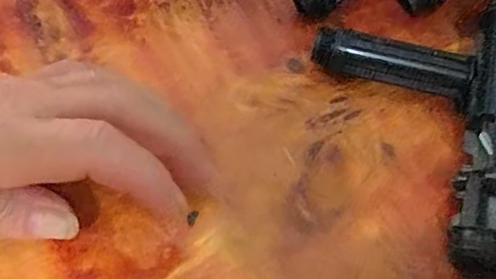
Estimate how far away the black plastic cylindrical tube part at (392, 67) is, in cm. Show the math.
Endpoints: (314, 43), (470, 79)
Actual span ≈ 8.4 cm
Span in pixels = √((470 - 314)² + (79 - 43)²) = 160 px
Focal length ≈ 530 px
Depth = focal length · actual span / span in pixels = 530 · 8.4 / 160 = 27.8 cm
